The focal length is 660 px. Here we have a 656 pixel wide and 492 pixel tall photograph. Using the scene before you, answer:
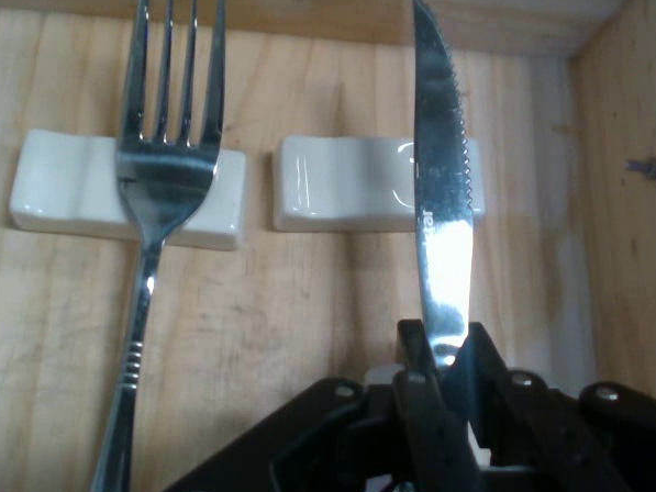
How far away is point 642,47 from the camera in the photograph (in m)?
0.232

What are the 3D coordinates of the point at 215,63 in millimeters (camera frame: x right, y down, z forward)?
(-38, -62, 224)

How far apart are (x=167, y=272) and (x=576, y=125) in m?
0.170

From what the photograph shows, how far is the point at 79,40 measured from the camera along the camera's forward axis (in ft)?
0.821

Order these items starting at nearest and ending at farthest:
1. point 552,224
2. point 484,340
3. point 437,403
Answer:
point 437,403 → point 484,340 → point 552,224

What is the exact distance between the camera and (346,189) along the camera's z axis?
0.231 meters

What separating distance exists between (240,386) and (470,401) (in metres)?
0.090

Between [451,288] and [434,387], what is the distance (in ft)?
0.129

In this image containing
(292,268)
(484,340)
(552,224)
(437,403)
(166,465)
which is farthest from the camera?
(552,224)

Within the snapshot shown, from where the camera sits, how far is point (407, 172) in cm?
23.5

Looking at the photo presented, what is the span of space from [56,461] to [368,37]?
18.8cm

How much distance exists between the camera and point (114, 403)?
0.652ft

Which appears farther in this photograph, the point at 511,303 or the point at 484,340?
the point at 511,303

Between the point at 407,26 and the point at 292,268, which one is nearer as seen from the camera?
the point at 292,268

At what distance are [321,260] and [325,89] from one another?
0.228ft

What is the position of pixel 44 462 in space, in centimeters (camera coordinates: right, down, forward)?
(-8.7, 6.7, 20.5)

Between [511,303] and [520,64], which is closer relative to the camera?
[511,303]

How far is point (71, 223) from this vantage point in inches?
8.57

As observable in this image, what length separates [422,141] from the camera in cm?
17.5

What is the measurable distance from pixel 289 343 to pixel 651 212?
0.128m

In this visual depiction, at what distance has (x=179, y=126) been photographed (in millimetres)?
216

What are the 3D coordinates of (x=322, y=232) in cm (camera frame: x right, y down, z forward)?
(-0.2, -0.5, 24.1)

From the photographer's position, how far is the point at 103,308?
22.1 cm
